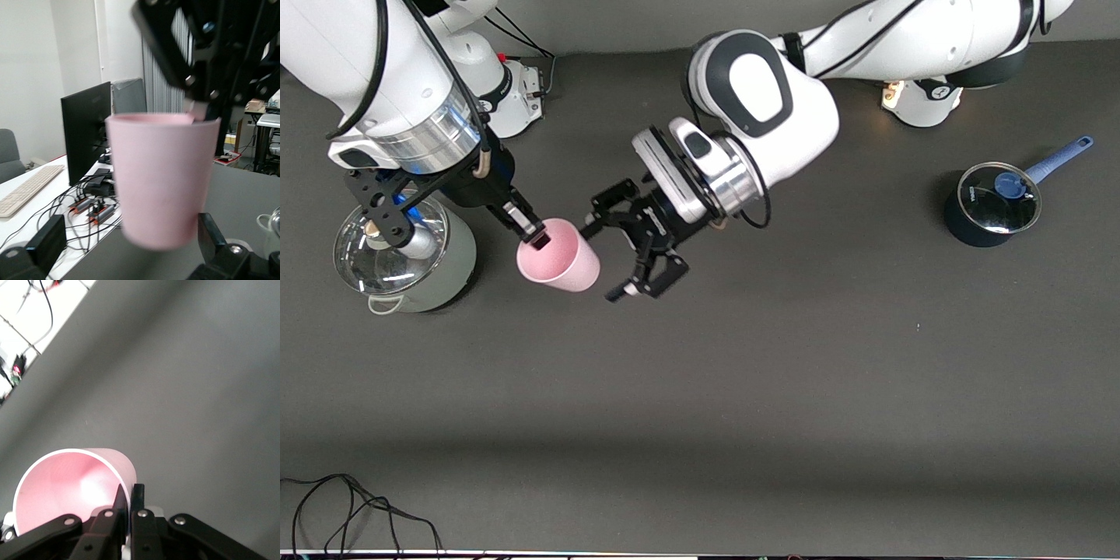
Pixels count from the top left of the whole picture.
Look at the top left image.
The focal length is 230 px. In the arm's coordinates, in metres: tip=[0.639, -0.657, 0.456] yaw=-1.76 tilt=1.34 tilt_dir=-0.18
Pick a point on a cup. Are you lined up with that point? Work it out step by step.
Cup: at (159, 175)
Spot straight below the gripper: (132, 227)
Gap right in the image ≈ 0.020 m
Gap up in the image ≈ -0.018 m, after correcting for the viewing angle (in raw pixels, the point is above the landing spot)
Image right, in the arm's axes = (cos(yaw), sin(yaw)) = (cos(-1.76), sin(-1.76)) = (-0.188, -0.982)
Image up, in the arm's axes = (-sin(yaw), cos(yaw)) = (0.982, -0.188)
Move = gap right * image right + gap up * image up = 0.020 * (-0.188, -0.982) + (-0.018) * (0.982, -0.188) = (-0.021, -0.016) m
Goal = tip + move = (0.639, -0.657) + (-0.021, -0.016) = (0.618, -0.673) m
Distance to move = sqrt((-0.021)^2 + (-0.016)^2) = 0.026 m
Lined up (within 0.02 m)? 0.026 >= 0.02, so no
